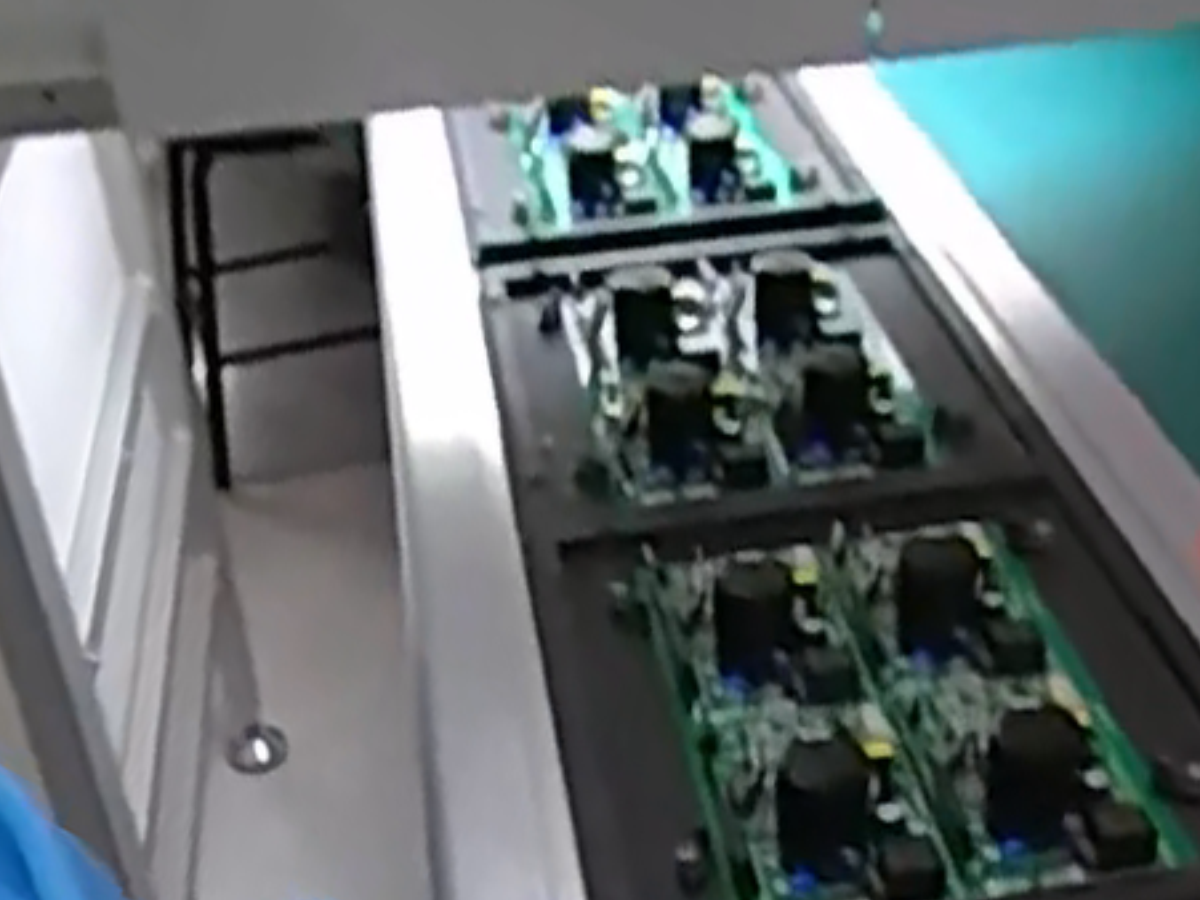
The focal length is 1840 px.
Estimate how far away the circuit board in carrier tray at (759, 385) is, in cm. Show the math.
Opposite edges: (556, 537), (1041, 481)
Real size ≈ 23.1 cm
Size in pixels = √((1041 - 556)² + (537 - 481)²) = 488 px
Distance = focal length · real size / size in pixels = 1840 · 23.1 / 488 = 87.1 cm
